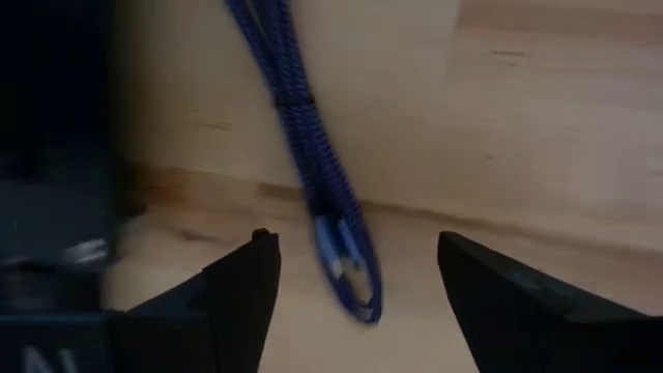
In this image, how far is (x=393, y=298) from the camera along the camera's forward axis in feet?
0.462

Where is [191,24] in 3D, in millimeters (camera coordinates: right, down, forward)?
(-52, -60, 120)

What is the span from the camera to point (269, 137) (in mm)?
128

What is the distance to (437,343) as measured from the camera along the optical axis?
0.144 m

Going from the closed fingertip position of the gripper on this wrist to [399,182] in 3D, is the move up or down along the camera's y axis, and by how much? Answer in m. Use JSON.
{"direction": "up", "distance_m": 0.022}

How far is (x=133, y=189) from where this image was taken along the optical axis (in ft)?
0.462

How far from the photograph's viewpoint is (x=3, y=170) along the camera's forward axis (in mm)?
122

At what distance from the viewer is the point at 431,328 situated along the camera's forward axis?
142 millimetres

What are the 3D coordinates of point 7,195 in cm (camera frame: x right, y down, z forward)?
(-12.2, 0.2, 12.5)

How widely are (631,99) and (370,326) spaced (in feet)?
0.414

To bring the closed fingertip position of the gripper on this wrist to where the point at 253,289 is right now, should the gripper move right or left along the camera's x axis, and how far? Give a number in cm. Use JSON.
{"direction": "left", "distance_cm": 2.9}

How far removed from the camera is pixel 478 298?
82 millimetres

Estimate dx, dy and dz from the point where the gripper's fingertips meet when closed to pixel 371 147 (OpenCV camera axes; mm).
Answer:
(4, -35, 15)

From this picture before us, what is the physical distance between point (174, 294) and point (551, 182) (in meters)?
0.123

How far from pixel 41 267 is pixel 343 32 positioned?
0.499 ft

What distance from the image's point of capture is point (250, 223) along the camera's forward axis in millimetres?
140

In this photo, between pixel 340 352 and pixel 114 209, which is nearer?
pixel 114 209

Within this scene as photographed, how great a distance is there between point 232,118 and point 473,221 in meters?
0.100

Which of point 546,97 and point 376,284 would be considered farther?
point 376,284

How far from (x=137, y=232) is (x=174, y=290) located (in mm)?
100

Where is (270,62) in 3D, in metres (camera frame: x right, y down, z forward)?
(-0.022, -0.045, 0.118)

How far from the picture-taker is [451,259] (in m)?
0.096

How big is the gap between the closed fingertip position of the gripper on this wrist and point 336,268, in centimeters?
3.1

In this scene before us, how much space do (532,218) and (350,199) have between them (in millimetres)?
68

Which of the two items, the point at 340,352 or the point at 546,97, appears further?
the point at 340,352
